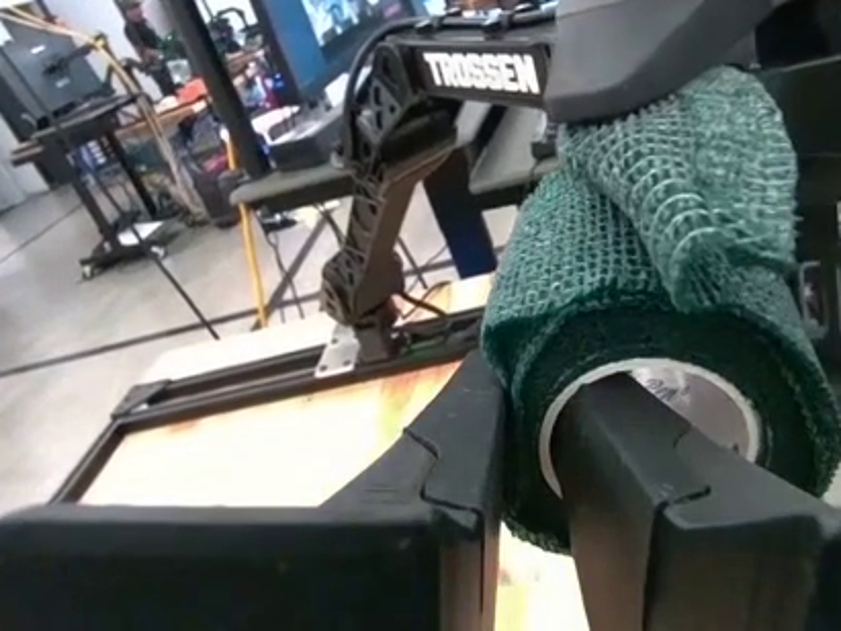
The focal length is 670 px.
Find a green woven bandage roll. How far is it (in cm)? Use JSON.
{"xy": [649, 261], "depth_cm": 8.9}
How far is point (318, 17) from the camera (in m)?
1.073
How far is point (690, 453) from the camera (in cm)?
6.9
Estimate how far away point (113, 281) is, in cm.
391.8
